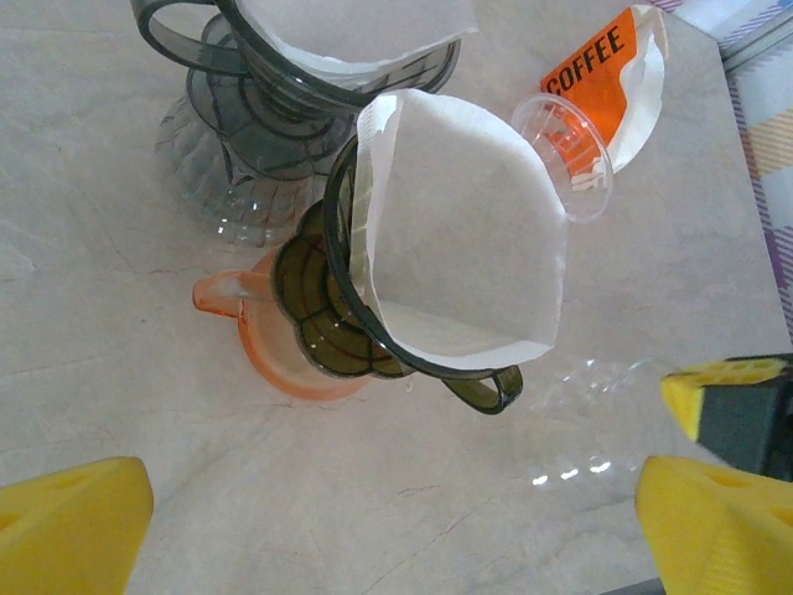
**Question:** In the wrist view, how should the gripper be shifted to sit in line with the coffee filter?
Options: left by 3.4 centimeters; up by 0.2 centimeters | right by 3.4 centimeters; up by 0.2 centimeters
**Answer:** right by 3.4 centimeters; up by 0.2 centimeters

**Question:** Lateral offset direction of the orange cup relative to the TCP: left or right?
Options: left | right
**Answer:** left

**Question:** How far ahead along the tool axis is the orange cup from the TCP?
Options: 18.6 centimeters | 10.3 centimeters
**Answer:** 18.6 centimeters

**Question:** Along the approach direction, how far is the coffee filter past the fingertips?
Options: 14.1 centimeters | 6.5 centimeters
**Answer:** 14.1 centimeters

